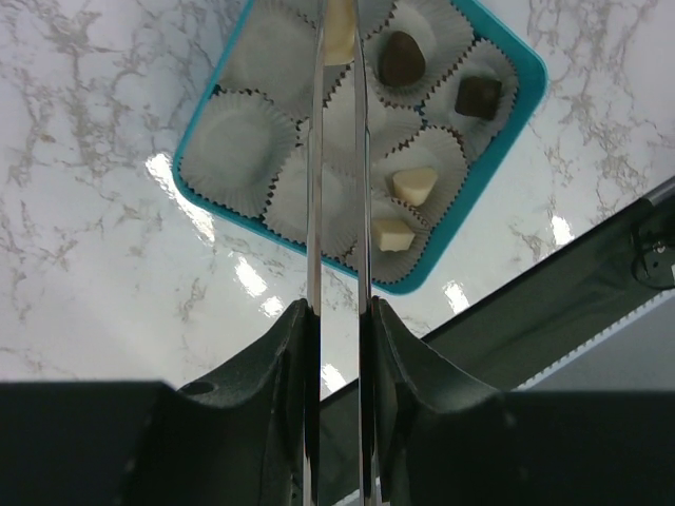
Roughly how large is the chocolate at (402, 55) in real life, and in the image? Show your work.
True size: about 3.4 cm
Opposite edges: (402, 32), (402, 86)
Size in the image = 86 - 32 = 54 px
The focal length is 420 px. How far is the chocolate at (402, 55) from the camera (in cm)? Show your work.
Depth = focal length * true size / size in the image = 420 * 3.4 / 54 = 26.4 cm
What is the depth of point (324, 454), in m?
0.408
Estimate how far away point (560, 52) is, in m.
0.319
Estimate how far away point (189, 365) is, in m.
0.341
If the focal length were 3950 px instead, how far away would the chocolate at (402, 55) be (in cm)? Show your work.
Depth = focal length * true size / size in the image = 3950 * 3.4 / 54 = 248.7 cm
